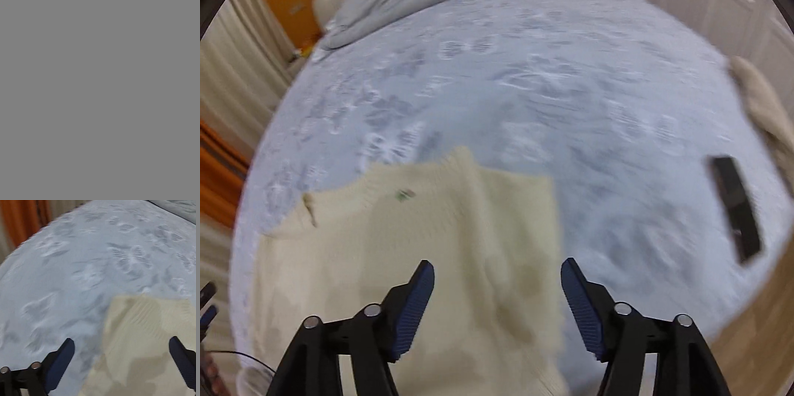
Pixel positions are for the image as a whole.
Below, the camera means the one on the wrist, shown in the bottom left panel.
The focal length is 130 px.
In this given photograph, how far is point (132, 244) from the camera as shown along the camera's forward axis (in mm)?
388

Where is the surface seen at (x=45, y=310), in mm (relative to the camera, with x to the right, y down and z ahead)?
(-115, 25, 261)

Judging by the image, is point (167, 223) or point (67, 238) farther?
point (167, 223)

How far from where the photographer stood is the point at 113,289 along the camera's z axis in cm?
29.3

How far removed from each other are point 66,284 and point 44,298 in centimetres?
6.1

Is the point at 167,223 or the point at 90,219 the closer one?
the point at 90,219

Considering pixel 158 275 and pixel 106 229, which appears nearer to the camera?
pixel 158 275

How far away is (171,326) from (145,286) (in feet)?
0.38

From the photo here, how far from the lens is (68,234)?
1.307 feet

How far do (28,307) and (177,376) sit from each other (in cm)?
35.9

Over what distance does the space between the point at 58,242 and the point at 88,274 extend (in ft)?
0.58

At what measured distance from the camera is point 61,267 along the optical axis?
0.32 metres

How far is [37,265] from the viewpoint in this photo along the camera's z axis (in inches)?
12.70

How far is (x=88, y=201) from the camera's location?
0.59 meters

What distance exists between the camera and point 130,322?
0.838 ft

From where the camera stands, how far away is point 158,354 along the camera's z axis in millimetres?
222

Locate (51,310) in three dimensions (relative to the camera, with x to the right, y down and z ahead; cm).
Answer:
(-10.0, 2.5, 26.2)

